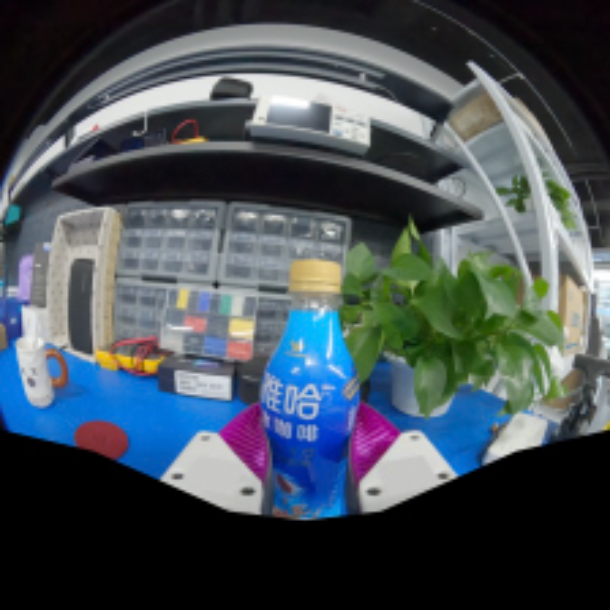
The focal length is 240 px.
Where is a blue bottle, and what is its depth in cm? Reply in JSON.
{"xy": [311, 409], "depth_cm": 9.5}
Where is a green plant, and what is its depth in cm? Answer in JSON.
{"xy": [450, 314], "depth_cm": 22.7}
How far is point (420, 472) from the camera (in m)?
0.061
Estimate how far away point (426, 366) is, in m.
0.238
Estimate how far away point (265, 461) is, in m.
0.081
